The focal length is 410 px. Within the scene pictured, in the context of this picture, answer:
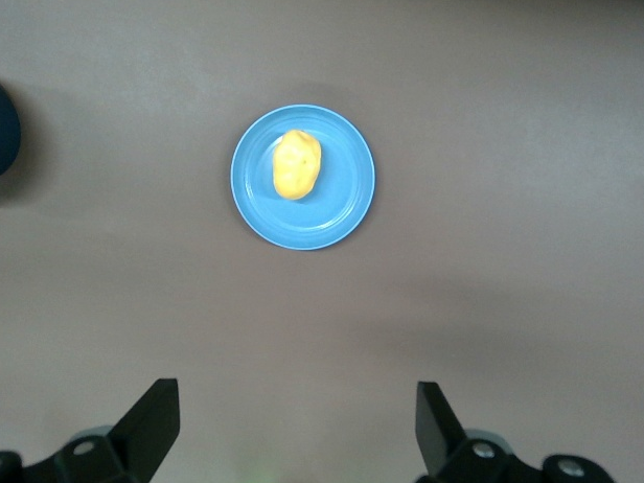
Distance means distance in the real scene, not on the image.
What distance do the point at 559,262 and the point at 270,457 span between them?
566mm

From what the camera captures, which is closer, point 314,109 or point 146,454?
point 146,454

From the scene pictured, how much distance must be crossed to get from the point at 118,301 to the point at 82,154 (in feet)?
0.738

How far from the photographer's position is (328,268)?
61.4 cm

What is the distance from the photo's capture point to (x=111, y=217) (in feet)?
1.971

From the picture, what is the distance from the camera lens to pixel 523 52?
0.554 metres

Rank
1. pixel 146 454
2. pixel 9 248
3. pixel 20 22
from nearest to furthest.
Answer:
pixel 146 454 → pixel 20 22 → pixel 9 248

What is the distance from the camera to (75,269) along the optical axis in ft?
2.020

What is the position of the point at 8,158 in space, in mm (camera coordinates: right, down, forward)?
(-436, -116, 565)

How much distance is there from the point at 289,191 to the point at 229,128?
0.136 meters

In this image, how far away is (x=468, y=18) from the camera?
0.546 m

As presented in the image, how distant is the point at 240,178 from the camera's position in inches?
22.64

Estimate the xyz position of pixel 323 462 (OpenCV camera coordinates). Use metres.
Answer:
(0.003, 0.376, 0.681)

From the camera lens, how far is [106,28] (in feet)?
1.805

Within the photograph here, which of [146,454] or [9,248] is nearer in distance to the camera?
[146,454]

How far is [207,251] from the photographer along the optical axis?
610mm

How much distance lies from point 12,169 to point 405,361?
0.655 meters

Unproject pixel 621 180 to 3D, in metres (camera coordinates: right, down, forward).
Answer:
(0.443, -0.091, 0.587)

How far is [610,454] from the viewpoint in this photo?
26.66 inches

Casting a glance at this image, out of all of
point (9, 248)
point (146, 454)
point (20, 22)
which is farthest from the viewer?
point (9, 248)

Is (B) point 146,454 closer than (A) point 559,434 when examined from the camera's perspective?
Yes

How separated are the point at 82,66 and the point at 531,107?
0.632 m

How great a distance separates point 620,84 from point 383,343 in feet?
1.670
